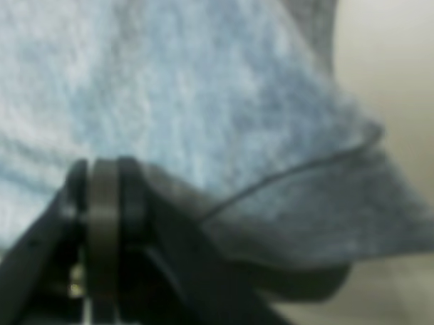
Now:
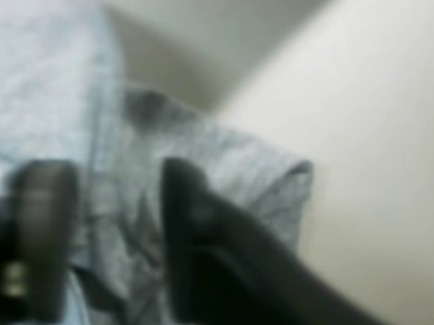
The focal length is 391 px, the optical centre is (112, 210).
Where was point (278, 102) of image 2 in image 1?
out of view
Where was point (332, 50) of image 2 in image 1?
out of view
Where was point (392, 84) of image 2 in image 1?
out of view
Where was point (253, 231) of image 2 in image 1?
on the gripper
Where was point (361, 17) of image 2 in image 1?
out of view
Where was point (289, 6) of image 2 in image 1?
out of view
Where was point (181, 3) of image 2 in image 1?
out of view
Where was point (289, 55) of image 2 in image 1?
out of view
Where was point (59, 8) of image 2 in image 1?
out of view
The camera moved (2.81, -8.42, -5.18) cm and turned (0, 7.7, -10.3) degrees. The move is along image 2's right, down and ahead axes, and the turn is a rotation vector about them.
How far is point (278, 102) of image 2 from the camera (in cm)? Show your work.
Same point in image 1: out of view, so can't triangulate
Depth by eye ≈ 13.3 cm
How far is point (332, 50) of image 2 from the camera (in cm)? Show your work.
Same point in image 1: out of view, so can't triangulate
Depth by eye ≈ 12.8 cm
